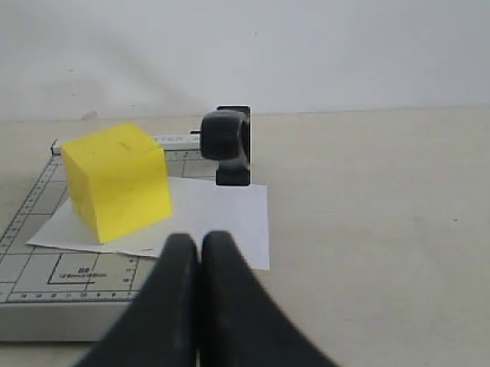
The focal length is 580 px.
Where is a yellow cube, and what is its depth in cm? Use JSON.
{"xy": [117, 177], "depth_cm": 42.1}
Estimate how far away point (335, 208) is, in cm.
51.7
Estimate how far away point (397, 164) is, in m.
0.577
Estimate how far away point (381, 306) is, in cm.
40.7
